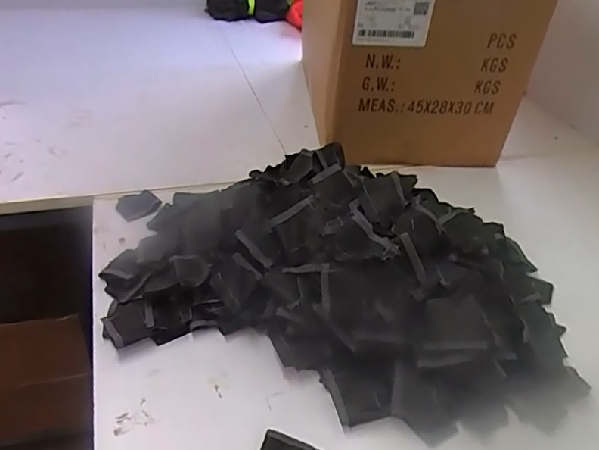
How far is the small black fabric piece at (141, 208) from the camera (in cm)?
69.0
